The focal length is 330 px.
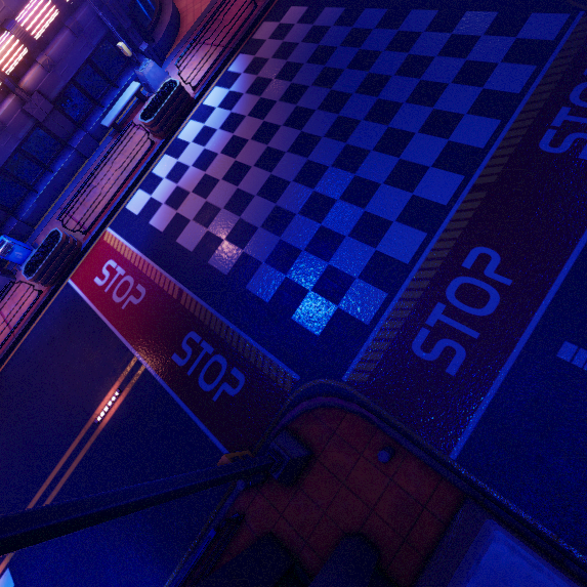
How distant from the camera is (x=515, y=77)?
888 centimetres

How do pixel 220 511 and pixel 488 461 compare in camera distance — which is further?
pixel 220 511

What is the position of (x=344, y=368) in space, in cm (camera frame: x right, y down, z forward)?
(122, 179, 797)

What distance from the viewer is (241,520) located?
289 inches

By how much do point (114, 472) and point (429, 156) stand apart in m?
12.5

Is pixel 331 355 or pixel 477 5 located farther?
pixel 477 5

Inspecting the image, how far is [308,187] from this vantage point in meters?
10.1

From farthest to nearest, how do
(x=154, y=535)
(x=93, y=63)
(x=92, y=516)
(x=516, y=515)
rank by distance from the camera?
(x=93, y=63) > (x=154, y=535) > (x=516, y=515) > (x=92, y=516)

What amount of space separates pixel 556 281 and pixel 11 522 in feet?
29.9

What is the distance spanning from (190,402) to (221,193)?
700 cm

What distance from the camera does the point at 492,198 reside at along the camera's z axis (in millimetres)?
8056

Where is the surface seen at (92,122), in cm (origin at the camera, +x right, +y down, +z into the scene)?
(-937, -798, 1479)

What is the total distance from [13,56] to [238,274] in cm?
1149

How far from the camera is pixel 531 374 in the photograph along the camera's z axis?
667 centimetres

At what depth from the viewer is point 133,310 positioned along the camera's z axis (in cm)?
1111

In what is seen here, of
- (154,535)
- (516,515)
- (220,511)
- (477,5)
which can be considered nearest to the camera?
(516,515)

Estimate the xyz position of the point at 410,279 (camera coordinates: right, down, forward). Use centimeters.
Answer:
(284, -36, 811)

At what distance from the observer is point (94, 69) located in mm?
14261

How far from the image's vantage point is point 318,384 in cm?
807

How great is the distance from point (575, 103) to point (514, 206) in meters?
3.06

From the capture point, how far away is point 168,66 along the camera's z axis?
50.3ft

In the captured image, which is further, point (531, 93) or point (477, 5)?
point (477, 5)

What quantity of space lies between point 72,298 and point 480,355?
13.8m
